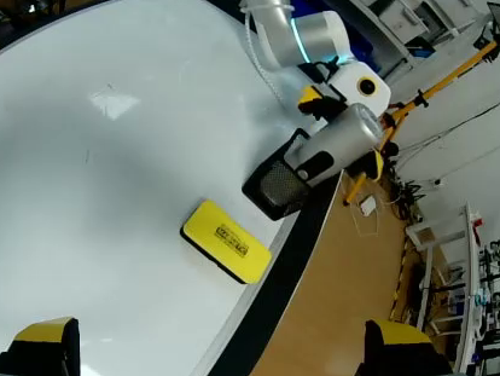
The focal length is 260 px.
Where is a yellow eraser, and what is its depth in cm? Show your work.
Position in the image: (209, 229)
Opposite edges: (192, 214), (262, 273)
Span in pixels = √((262 − 192)² + (273 − 214)²) = 92 px
Actual span ≈ 11.0 cm
Distance = focal length × actual span / span in pixels = 260 × 11.0 / 92 = 31.1 cm
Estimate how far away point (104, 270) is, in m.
0.25
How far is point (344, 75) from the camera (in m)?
0.28
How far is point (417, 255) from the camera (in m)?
2.01
